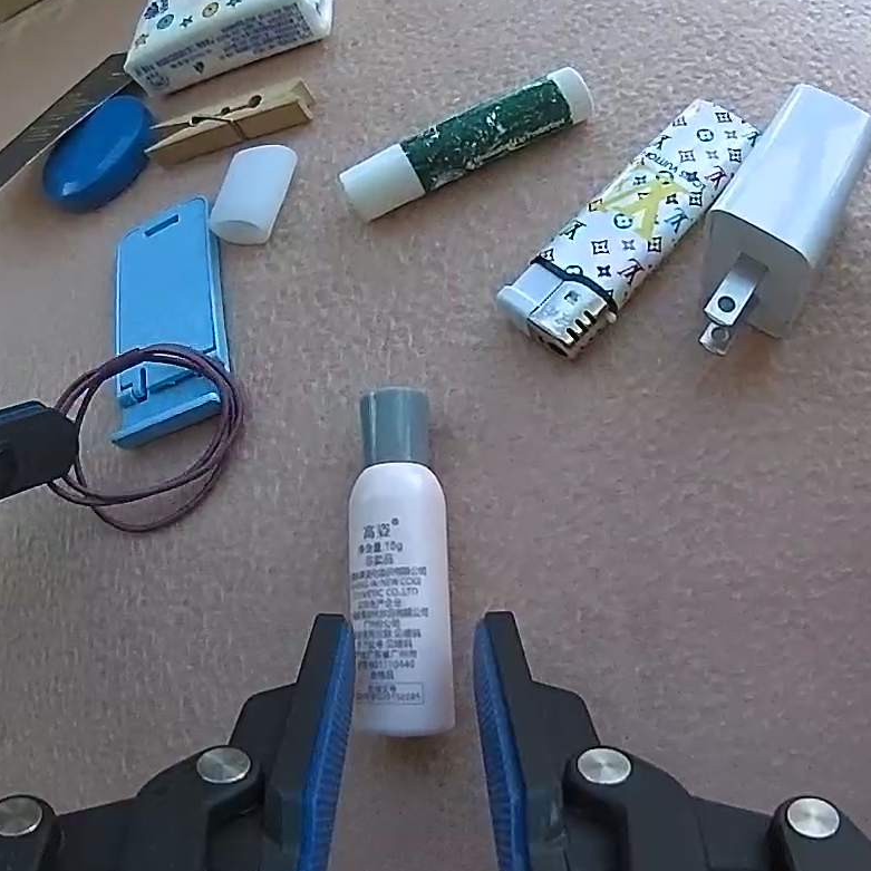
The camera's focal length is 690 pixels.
Suppose the robot's fingers can barely span the grey cap at (x=393, y=415). Would they span the blue cap at (x=102, y=154)?
no
If the patterned lighter were pushed to the left in the image, would it end up nearer the photo's centre?
yes
In a top-to-bottom list of what's in the photo, would the patterned lighter be placed after the grey cap at (x=393, y=415)?
no
After the wrist spins the camera half a turn around its viewing axis, where would the grey cap at (x=393, y=415) be relative to the patterned lighter: left or right?
right
Looking at this photo, which side of the blue cap at (x=102, y=154) holds the grey cap at (x=393, y=415), left or right?
right
Which half of the frame is the worse place to drop a tool that must not touch the blue cap at (x=102, y=154), right or left?
left
